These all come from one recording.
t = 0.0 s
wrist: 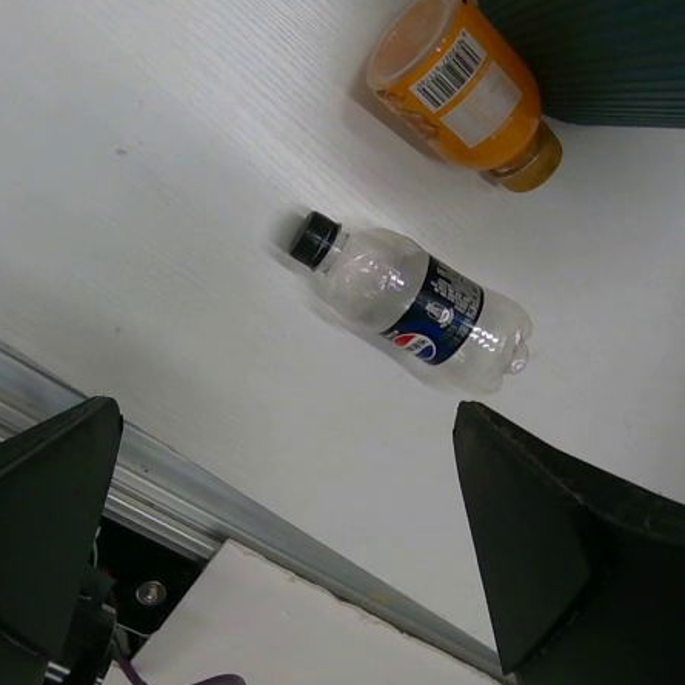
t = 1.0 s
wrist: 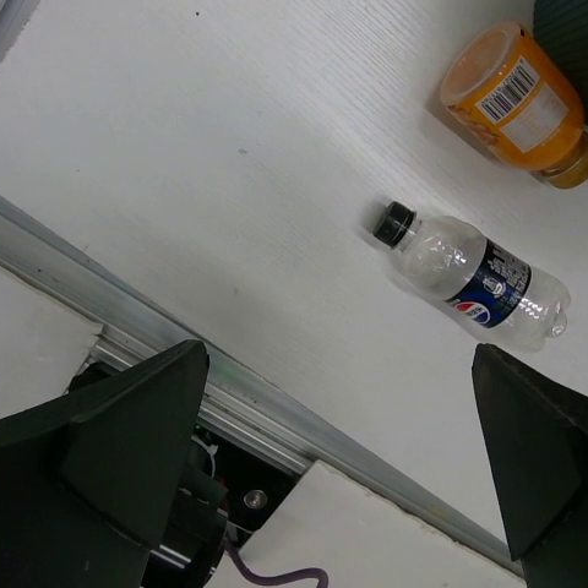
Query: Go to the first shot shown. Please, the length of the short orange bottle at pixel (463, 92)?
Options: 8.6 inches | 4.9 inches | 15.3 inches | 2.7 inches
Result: 4.9 inches
